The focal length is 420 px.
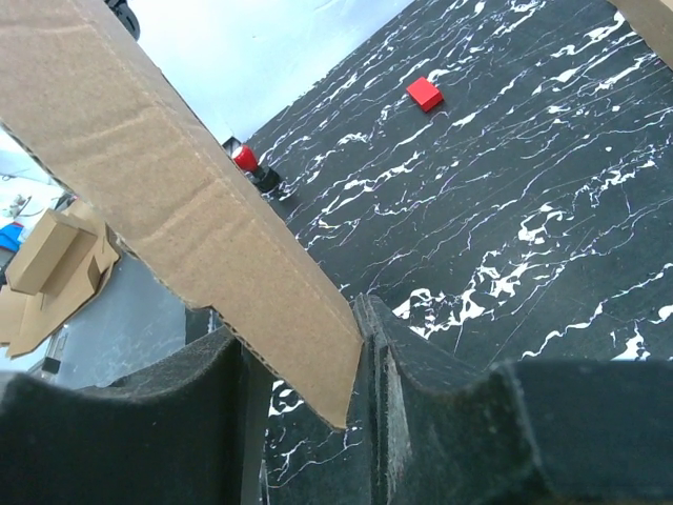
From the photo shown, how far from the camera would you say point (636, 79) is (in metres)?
0.379

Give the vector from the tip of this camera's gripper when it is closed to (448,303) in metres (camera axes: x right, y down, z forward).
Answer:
(0.108, 0.025, 0.222)

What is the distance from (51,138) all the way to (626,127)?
42.5cm

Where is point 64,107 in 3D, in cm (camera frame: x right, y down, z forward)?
(-5.8, -3.2, 8.7)

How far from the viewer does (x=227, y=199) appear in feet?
0.348

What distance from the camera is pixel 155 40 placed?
72.8 cm

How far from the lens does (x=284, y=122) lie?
78.9cm

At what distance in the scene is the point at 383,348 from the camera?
9.4 cm

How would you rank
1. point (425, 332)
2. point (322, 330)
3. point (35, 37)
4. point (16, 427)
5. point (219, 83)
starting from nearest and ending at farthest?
point (16, 427)
point (35, 37)
point (322, 330)
point (425, 332)
point (219, 83)

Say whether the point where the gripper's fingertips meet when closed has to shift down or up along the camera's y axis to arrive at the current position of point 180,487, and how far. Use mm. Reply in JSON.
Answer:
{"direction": "down", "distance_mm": 19}

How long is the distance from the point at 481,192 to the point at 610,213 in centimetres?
12.0

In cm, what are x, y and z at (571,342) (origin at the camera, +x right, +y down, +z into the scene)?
(16.8, 6.2, 29.4)

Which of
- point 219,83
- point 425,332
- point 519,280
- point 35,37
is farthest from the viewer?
point 219,83

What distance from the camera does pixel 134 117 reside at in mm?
94

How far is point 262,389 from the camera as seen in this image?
0.404ft

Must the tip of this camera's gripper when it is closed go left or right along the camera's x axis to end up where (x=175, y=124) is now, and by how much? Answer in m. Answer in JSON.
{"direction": "left", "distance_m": 0.031}

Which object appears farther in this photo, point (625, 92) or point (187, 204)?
point (625, 92)

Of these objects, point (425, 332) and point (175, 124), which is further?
point (425, 332)

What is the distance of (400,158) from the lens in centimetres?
52.2

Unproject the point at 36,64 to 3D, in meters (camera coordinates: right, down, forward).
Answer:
(-0.062, -0.039, 0.084)

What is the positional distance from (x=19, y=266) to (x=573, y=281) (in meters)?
1.084

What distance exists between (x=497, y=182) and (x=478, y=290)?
0.121 m

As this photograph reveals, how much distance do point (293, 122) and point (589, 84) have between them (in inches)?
19.36

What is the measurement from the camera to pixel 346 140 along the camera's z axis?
2.038ft

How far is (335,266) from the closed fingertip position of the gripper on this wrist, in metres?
0.336

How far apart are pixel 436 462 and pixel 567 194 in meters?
0.363
